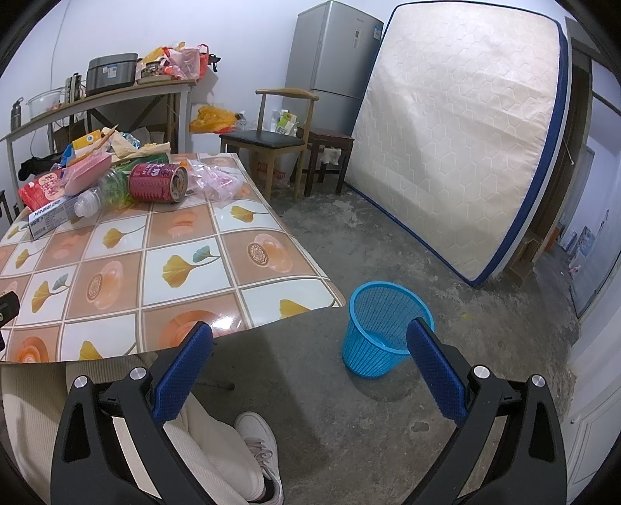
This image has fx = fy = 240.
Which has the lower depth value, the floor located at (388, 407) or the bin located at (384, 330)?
That's the floor.
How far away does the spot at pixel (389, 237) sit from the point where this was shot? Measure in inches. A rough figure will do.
I'd estimate 55 inches.
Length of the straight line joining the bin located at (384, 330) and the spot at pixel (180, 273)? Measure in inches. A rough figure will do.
Looks like 27 inches.
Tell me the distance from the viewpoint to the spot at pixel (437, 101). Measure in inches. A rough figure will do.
Depth: 43 inches.
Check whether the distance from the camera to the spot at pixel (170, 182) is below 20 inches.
yes
